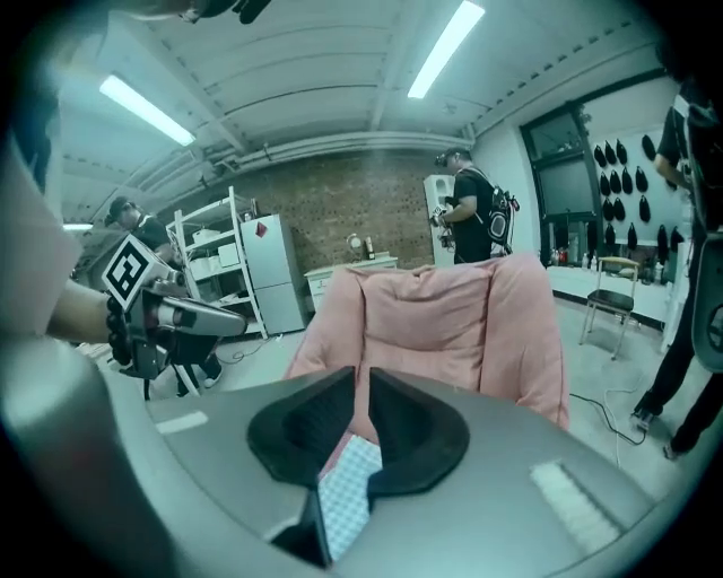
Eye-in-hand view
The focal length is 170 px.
(1) Tell me how far into the scene the spot at pixel column 338, row 340 sits, measured from the camera. Use feet. Return JSON.
Solution: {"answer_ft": 1.6}
(2) The spot at pixel column 426, row 189 vs the spot at pixel column 220, row 276, which is nearer the lens? Return JSON.
Solution: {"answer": "spot at pixel column 220, row 276"}
(3) how far away is the spot at pixel column 353, row 260 from the camera in this shot
Use feet. Return JSON.
Solution: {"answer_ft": 8.8}
(4) Depth reading at the spot at pixel column 258, row 308 in feet? Return JSON.
Solution: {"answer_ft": 6.5}
(5) Which is farther from the spot the photo was taken from, the spot at pixel column 275, row 364 or the spot at pixel column 216, row 251? Return JSON.
Solution: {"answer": "spot at pixel column 216, row 251"}
(6) How far from the spot at pixel column 426, row 189 is the spot at pixel column 275, row 364 in feet? Return JSON.
Solution: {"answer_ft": 10.7}
(7) From the spot at pixel column 220, row 276, how far is the spot at pixel column 216, row 251 in feet? Return JSON.
Solution: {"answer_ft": 1.3}
